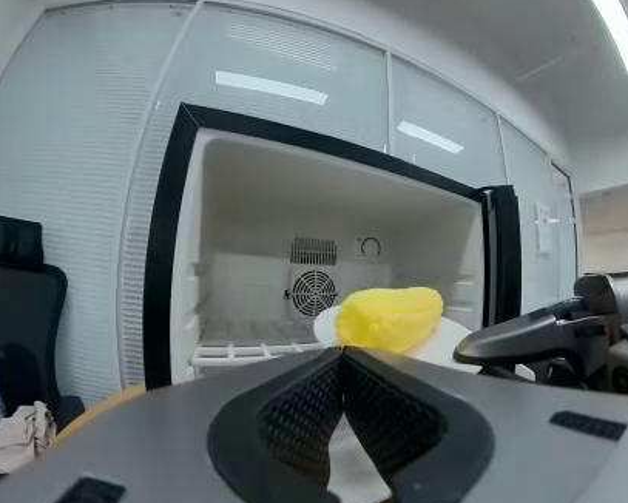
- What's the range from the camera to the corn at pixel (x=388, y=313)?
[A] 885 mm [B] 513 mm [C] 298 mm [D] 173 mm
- [D] 173 mm
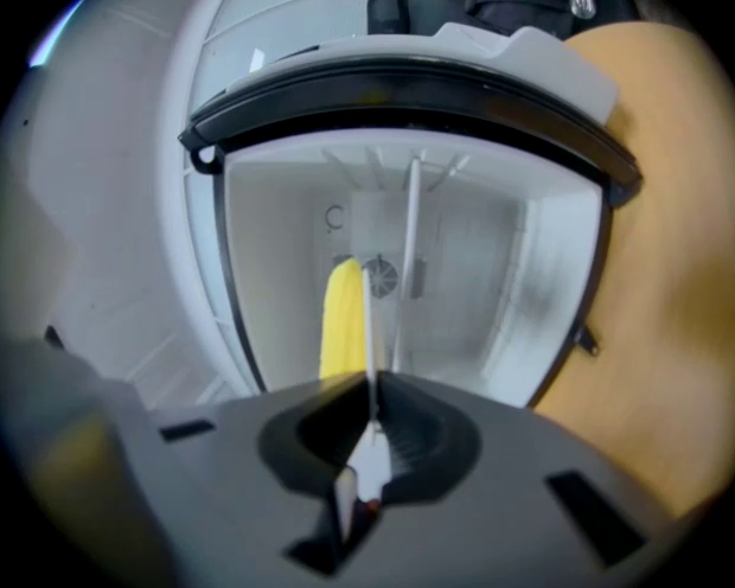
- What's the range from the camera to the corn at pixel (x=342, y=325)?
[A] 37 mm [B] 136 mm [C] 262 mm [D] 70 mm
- [B] 136 mm
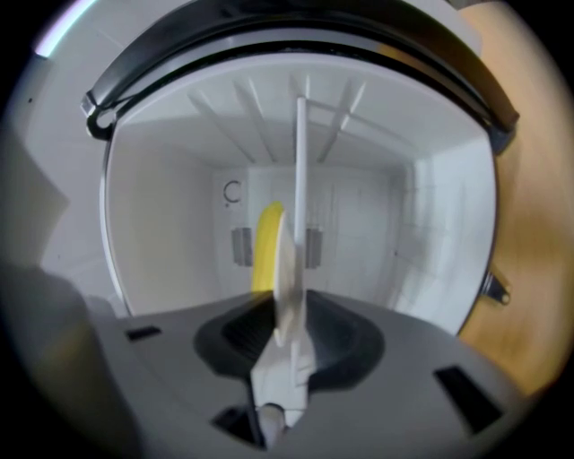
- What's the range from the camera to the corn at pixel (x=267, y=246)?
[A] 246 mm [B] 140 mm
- [B] 140 mm
